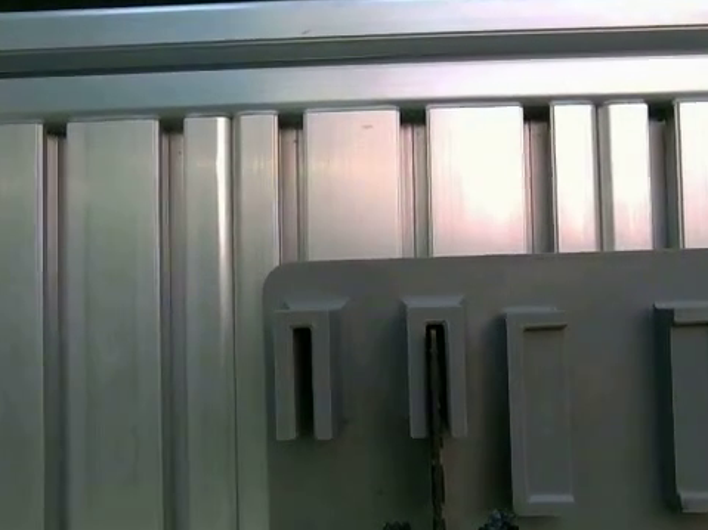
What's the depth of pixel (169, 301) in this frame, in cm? 19.2 centimeters
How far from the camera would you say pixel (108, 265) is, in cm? 19.3 centimeters
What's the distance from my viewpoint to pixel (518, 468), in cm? 16.4 centimeters
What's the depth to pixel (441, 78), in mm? 186 millimeters
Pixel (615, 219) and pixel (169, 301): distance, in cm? 14.5 centimeters
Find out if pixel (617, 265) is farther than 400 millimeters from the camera Nope
